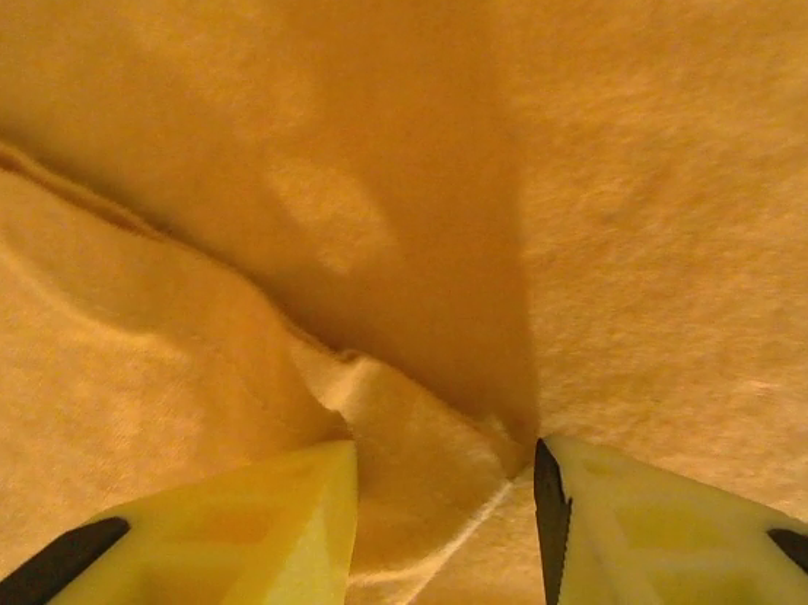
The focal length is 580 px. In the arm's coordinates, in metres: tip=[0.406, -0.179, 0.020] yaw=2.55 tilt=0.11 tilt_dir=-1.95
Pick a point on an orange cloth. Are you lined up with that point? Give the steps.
Orange cloth: pixel (565, 161)
Spot straight below the gripper: (441, 459)
Offset right in the image ≈ 0.018 m
Offset up in the image ≈ 0.049 m
Image right, in the arm's axes = (cos(yaw), sin(yaw)) = (cos(2.55), sin(2.55)) = (-0.830, 0.558)
Image up, in the arm's axes = (-sin(yaw), cos(yaw)) = (-0.558, -0.830)
Move = offset right × image right + offset up × image up = 0.018 × (-0.830, 0.558) + 0.049 × (-0.558, -0.830) = (-0.042, -0.031) m
Goal = tip + move = (0.406, -0.179) + (-0.042, -0.031) = (0.364, -0.210) m
Length of the move = √((-0.042)² + (-0.031)²) = 0.052 m
Lined up (within 0.02 m)? 0.052 ≥ 0.02, so no
